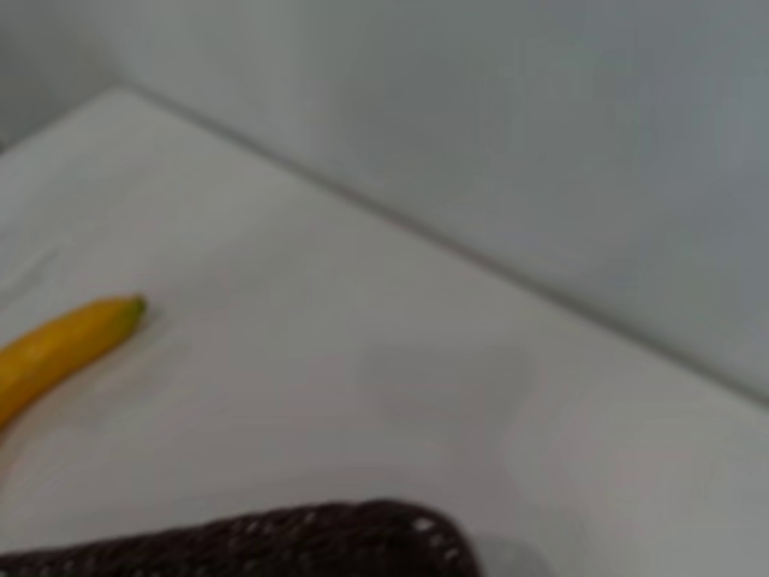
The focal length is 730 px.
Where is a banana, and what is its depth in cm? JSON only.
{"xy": [60, 349], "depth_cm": 47.5}
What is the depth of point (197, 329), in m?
0.501
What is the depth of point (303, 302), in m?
0.500
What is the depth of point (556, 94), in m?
0.344
